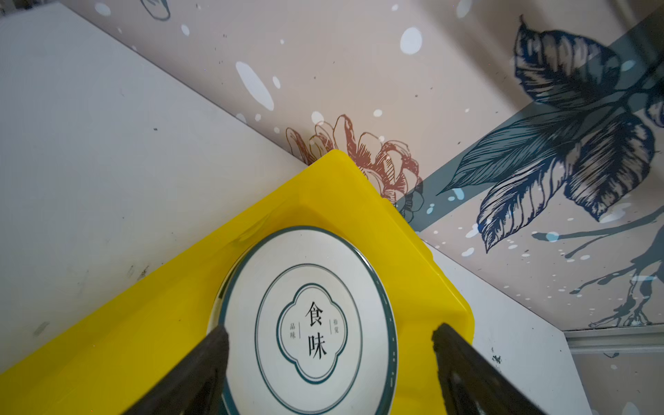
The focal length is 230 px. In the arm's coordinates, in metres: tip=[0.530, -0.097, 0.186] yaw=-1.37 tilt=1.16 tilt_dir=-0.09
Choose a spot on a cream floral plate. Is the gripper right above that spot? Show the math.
Cream floral plate: pixel (303, 309)
Going straight down, the gripper lands at: (244, 353)
Offset right in the image ~ 0.046 m
Offset up in the image ~ 0.035 m
Image right, in the arm's axes = (cos(yaw), sin(yaw)) = (cos(-1.37), sin(-1.37)) = (0.199, -0.980)
Image up, in the arm's axes = (-sin(yaw), cos(yaw)) = (0.980, 0.199)
Move = offset right * image right + offset up * image up = 0.046 * (0.199, -0.980) + 0.035 * (0.980, 0.199) = (0.043, -0.038) m
Target = tip + move = (0.530, -0.097) + (0.043, -0.038) = (0.573, -0.135) m
Distance to move = sqrt(0.043**2 + (-0.038)**2) = 0.057 m
Lined up (within 0.02 m)? 0.057 >= 0.02, so no
